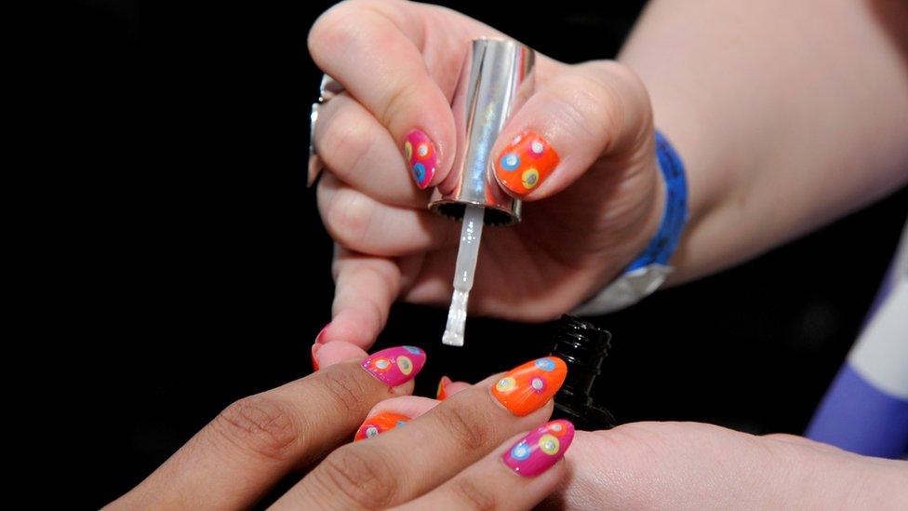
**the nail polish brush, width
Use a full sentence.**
The span of the nail polish brush from edge to edge is 16 millimeters.

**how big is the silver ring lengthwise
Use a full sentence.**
The estimate for the length of the silver ring is 26 millimeters.

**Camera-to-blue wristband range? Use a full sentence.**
In this image, the depth of the blue wristband is roughly 325 millimeters.

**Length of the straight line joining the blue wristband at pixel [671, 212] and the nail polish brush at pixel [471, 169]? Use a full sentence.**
The straight-line distance between the blue wristband at pixel [671, 212] and the nail polish brush at pixel [471, 169] is 91 millimeters.

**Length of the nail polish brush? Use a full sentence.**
The longest visible dimension of the nail polish brush is 61 millimeters.

